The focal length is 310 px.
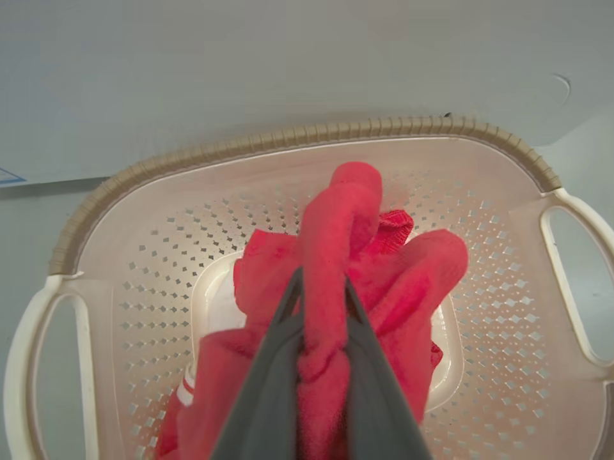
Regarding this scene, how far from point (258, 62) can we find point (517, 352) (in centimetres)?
23.5

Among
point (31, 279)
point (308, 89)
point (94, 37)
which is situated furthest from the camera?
point (31, 279)

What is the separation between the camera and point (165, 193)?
0.18 metres

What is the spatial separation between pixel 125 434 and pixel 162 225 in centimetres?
12.2

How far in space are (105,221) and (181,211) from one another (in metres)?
0.04

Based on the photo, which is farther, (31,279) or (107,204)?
(31,279)

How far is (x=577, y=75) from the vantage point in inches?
8.27

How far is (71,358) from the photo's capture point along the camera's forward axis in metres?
0.27

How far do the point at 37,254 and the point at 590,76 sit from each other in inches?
18.84

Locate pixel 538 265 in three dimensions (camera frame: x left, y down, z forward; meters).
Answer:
(-0.134, 0.021, 0.173)

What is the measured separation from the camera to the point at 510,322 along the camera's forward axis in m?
0.20

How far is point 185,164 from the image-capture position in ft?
0.57

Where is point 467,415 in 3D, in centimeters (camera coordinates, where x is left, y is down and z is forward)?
(-11.5, 13.4, 21.9)

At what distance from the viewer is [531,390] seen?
0.18 m

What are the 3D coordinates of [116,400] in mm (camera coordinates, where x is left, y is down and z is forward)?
(110, 99, 186)

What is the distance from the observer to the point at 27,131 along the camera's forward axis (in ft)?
0.66

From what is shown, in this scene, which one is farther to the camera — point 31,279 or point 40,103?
point 31,279

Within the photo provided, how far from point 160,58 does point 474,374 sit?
28.7 cm

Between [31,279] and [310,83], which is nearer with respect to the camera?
[310,83]

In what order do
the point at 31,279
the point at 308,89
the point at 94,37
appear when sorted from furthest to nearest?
the point at 31,279 > the point at 308,89 > the point at 94,37

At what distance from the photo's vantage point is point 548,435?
16.2 cm

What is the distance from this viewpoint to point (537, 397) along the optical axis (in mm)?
176

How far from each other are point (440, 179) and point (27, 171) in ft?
1.01
